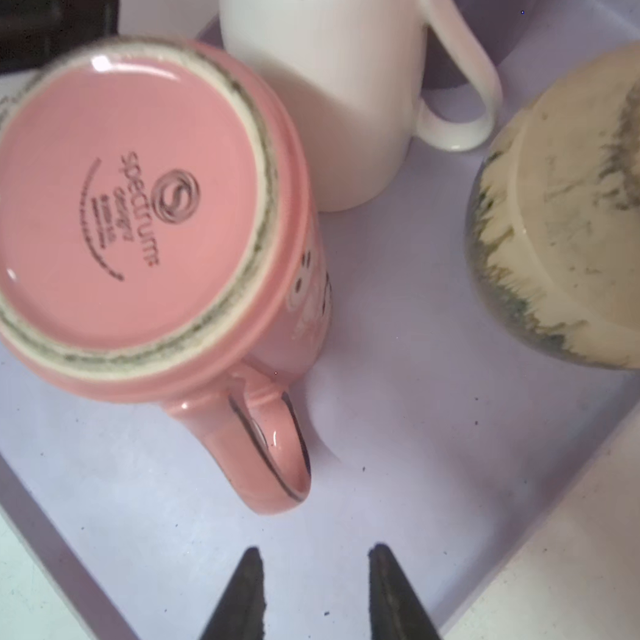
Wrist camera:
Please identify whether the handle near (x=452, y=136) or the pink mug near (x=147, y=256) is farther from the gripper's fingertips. handle
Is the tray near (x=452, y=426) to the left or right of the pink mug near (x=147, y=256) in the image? right
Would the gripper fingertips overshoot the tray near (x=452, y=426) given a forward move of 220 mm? yes
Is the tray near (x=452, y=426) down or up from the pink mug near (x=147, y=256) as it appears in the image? down
